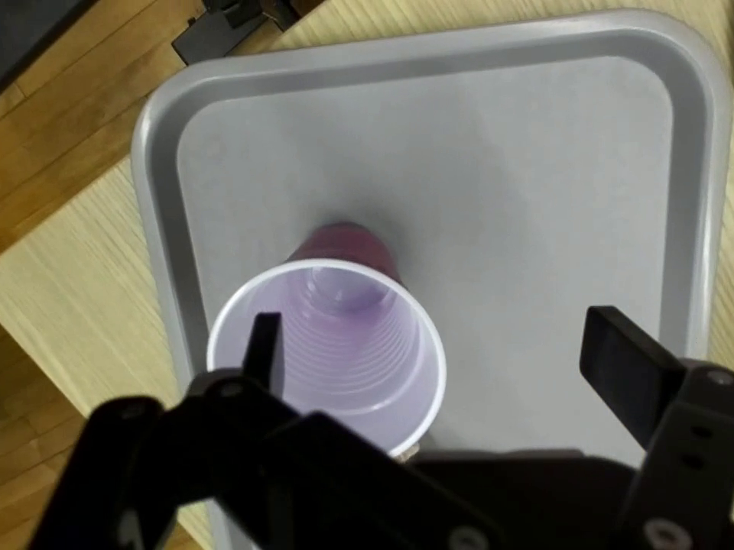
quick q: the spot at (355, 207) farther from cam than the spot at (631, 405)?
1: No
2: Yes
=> 2
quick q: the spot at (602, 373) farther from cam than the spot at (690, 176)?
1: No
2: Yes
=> 1
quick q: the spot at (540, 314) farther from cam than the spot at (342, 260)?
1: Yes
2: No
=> 1
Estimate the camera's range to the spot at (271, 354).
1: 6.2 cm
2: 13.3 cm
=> 2
